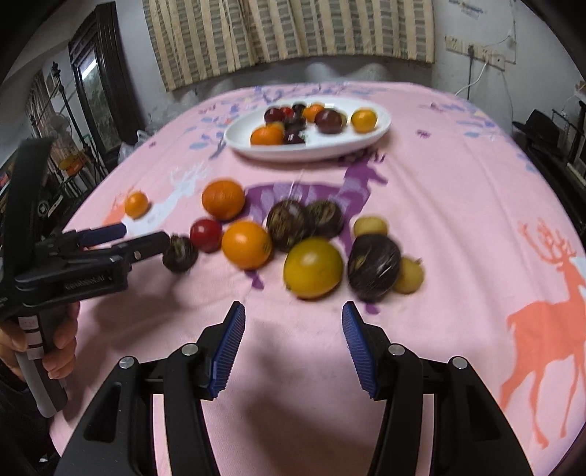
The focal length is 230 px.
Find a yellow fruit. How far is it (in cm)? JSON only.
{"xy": [314, 265], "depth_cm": 13.3}
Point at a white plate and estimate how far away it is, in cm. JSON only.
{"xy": [320, 146], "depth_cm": 22.0}
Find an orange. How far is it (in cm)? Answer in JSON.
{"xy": [222, 197], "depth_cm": 20.0}
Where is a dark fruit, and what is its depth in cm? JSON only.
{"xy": [375, 256], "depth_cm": 12.6}
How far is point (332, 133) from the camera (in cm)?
30.4
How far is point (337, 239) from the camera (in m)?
0.182
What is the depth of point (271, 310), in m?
0.152
